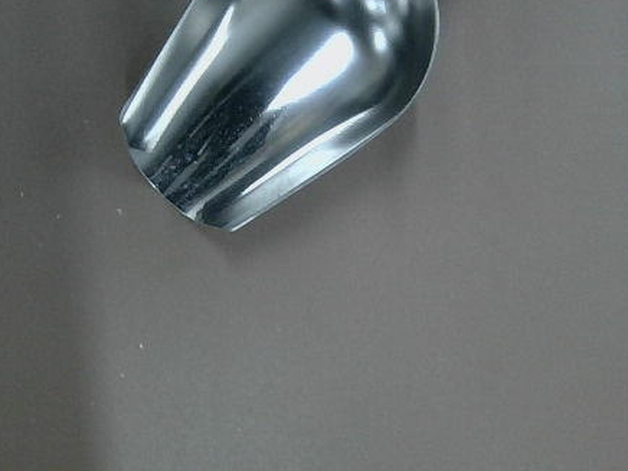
The point at column 473, row 320 is at a depth of 0.33 metres.
Relative to the camera, the point at column 283, row 114 sits at a depth of 0.29 metres.
The scene depth at the point at column 349, row 278 is 0.32 metres.
The point at column 150, row 352 and the point at column 614, row 150 sit about 0.25 metres from each other.
The real-world distance between the point at column 283, row 114 and the point at column 349, row 278 is approximately 0.09 metres.
